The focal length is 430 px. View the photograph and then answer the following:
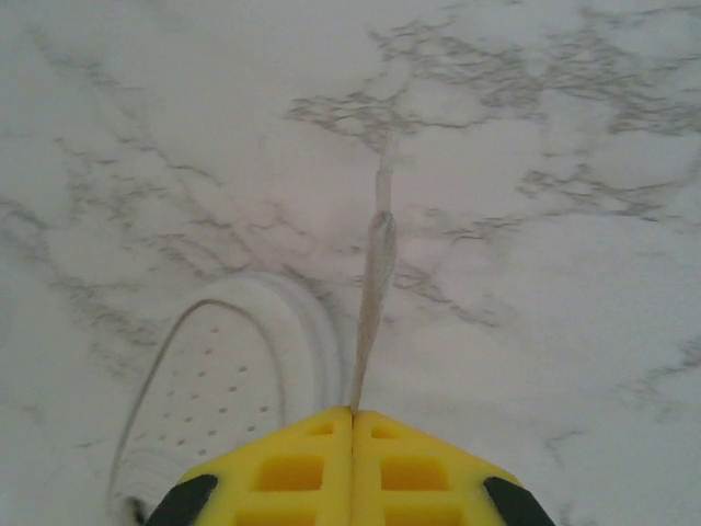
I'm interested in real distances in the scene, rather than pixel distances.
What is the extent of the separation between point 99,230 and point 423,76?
19.6cm

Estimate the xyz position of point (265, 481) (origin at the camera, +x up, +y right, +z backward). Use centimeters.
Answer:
(-3.6, -1.4, -7.2)

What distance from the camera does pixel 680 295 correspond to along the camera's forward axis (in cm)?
16.4

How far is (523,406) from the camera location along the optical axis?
17.7 centimetres

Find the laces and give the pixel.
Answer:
[376,263]

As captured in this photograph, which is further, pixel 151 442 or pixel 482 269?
pixel 482 269

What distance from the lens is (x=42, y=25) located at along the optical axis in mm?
269

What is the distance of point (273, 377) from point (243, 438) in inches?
0.89

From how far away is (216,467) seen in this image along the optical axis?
6.7cm

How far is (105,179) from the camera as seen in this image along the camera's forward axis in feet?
0.81

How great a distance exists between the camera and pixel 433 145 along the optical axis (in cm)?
19.5

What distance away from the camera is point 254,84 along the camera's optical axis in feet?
0.73

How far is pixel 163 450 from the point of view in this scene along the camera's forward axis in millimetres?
150

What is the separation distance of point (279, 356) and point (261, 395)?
15 mm

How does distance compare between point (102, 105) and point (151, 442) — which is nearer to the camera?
point (151, 442)

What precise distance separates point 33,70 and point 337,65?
8.03 inches

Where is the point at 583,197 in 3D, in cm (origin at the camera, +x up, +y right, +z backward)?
(2.8, 9.6, -17.6)

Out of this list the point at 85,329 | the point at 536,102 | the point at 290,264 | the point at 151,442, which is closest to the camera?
the point at 151,442
